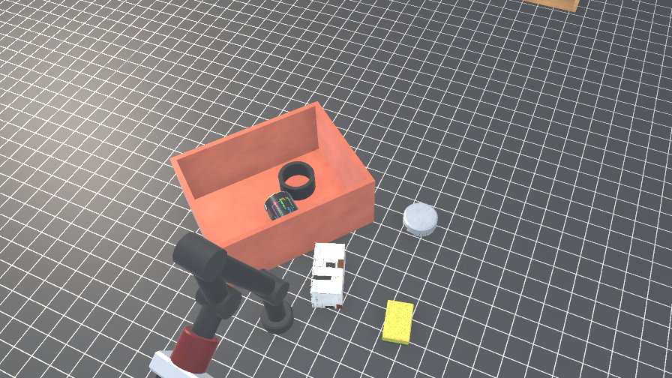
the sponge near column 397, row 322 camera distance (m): 1.25
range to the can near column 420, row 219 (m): 1.40
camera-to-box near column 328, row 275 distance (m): 1.27
